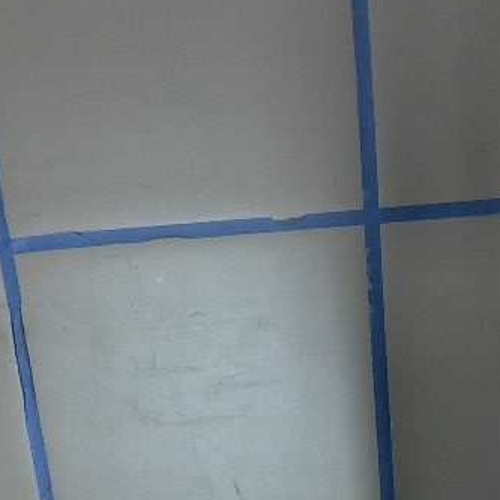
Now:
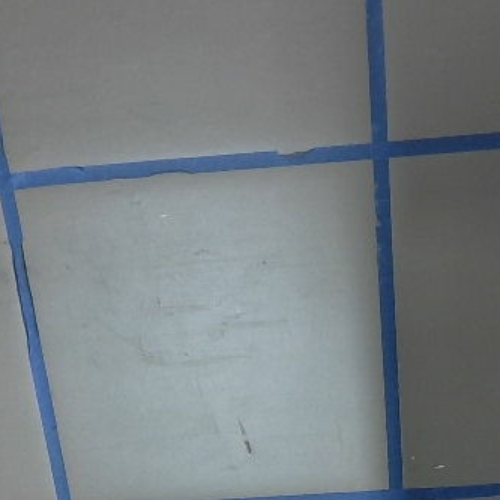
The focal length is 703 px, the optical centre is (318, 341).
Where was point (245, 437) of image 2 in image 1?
[239, 497]
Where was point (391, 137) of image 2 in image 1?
[382, 204]
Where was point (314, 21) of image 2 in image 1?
[307, 95]
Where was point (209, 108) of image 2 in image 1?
[206, 177]
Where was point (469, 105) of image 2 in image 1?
[456, 174]
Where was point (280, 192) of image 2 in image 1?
[274, 257]
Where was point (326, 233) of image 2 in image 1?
[319, 296]
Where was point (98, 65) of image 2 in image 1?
[98, 136]
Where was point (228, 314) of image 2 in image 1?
[223, 375]
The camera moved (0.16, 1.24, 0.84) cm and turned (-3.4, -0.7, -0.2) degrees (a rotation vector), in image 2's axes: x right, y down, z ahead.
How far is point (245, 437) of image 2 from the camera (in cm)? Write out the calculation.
Same point in image 1: (239, 497)
Lens distortion: small
With the camera's turn undone = (239, 497) rotated by (3.4, 0.7, 0.2) degrees = (248, 453)
Parallax in y = 453 - 437 = 16 px
Pixels from centre = 453 - 341 = 112 px
Depth = (focal length * move down - pixels from centre * move ahead) / parallax = (703 * 1.24 - 112 * 0.84) / 16 = (871.72 - 94.08) / 16 = 777.64 / 16 = 48.6 cm
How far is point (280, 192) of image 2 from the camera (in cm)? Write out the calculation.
Same point in image 1: (274, 257)
Lens distortion: small
With the camera's turn undone = (274, 257) rotated by (3.4, 0.7, 0.2) degrees = (283, 214)
Parallax in y = 214 - 192 = 22 px
Pixels from centre = 214 - 341 = -127 px
Depth = (focal length * move down - pixels from centre * move ahead) / parallax = (703 * 1.24 - (-127) * 0.84) / 22 = (871.72 - (-106.68)) / 22 = 978.4 / 22 = 44.5 cm
